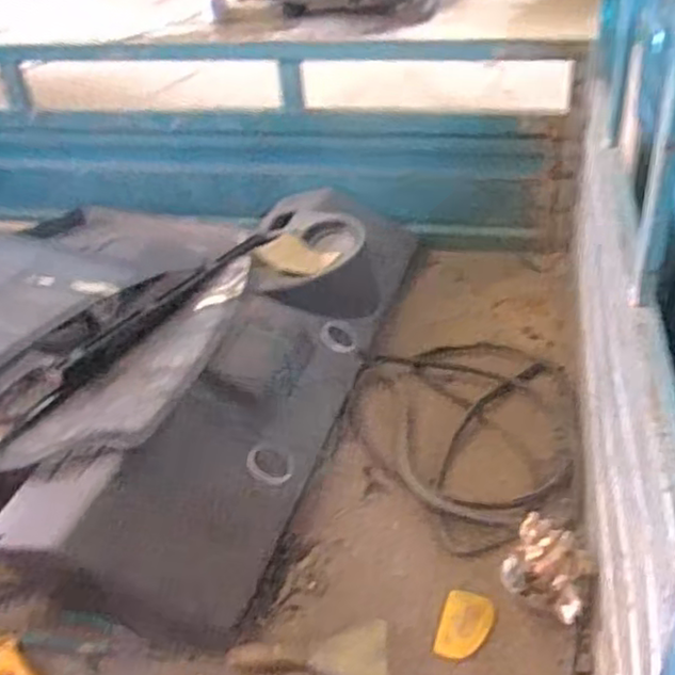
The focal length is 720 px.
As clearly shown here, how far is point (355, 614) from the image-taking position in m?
0.97

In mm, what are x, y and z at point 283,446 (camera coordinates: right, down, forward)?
(-88, 179, 1181)

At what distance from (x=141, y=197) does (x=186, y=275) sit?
70.2 centimetres

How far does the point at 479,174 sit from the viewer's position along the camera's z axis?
1.90m

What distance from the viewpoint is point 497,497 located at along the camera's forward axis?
1110 mm

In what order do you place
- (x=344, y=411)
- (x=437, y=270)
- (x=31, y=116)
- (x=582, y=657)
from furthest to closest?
(x=31, y=116)
(x=437, y=270)
(x=344, y=411)
(x=582, y=657)

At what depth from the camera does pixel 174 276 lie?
148.8 cm

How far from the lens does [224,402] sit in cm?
116.4

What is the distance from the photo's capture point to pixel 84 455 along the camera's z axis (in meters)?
1.11

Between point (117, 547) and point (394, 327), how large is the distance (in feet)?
2.37

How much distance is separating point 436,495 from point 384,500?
8.3cm

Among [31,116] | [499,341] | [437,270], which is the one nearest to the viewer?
[499,341]

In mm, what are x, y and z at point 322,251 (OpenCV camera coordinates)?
(-30, -183, 1534)

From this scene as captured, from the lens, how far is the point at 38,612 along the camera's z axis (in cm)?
101.5

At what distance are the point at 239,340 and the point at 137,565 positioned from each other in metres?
0.43

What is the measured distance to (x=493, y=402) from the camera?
1.29 metres

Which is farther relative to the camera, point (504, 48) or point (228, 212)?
point (228, 212)

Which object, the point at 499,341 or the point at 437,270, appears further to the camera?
the point at 437,270

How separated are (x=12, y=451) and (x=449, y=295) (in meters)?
0.96

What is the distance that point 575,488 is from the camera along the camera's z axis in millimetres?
1111

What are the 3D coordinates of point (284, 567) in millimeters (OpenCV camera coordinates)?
(-77, 335, 1041)

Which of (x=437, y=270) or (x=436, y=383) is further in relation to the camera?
(x=437, y=270)

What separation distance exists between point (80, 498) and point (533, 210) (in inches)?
52.37
